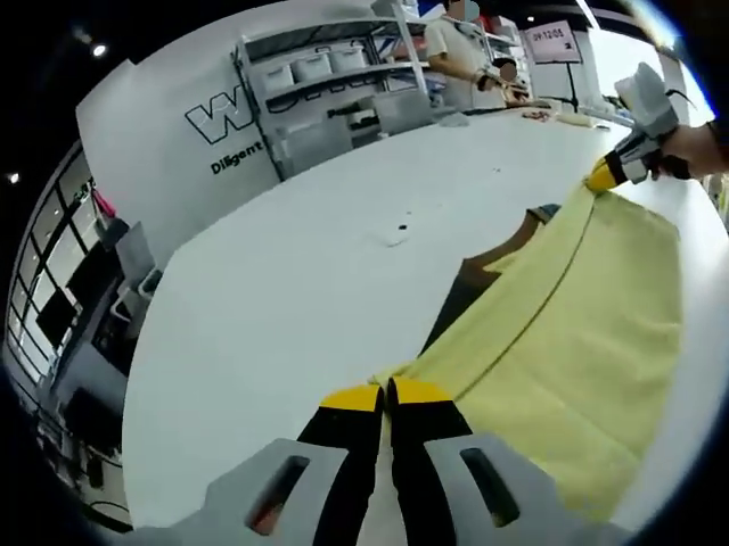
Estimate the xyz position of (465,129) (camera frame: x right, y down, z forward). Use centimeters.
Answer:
(32.9, -49.8, 68.7)

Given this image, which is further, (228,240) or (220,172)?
(220,172)

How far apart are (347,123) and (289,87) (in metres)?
0.85

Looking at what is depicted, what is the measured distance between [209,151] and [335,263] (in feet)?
7.52

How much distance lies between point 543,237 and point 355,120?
2.33 metres

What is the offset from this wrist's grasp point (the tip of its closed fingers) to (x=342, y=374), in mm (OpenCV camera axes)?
(-17, 22, 35)

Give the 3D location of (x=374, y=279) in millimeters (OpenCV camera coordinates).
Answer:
(3, 6, 227)

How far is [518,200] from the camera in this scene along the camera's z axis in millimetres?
261

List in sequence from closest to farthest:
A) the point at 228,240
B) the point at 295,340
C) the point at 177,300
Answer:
1. the point at 295,340
2. the point at 177,300
3. the point at 228,240

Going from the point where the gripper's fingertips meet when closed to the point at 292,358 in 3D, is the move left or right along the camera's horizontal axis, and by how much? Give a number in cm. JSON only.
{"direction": "left", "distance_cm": 6.1}

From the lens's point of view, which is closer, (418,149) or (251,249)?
(251,249)

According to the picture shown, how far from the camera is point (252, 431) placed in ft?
0.44

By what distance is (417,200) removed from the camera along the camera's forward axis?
0.33m

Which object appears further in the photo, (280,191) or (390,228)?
(280,191)

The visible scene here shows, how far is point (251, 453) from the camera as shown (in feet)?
0.40

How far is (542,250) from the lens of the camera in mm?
166

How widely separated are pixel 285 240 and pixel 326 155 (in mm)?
1450

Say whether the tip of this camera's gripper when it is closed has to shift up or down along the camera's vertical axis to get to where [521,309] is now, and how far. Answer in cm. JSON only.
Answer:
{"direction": "up", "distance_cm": 2.5}

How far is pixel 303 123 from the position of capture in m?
2.02

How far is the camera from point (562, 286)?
0.14 metres

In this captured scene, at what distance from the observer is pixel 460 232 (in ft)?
0.80

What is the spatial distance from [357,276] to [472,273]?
0.357 feet

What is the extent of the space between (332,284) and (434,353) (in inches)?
5.22

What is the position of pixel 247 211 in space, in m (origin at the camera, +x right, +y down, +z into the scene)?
(-0.343, -0.172, 0.600)

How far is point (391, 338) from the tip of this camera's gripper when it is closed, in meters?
0.05

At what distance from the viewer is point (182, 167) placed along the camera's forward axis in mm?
1557

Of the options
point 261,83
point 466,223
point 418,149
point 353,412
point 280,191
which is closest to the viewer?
point 353,412
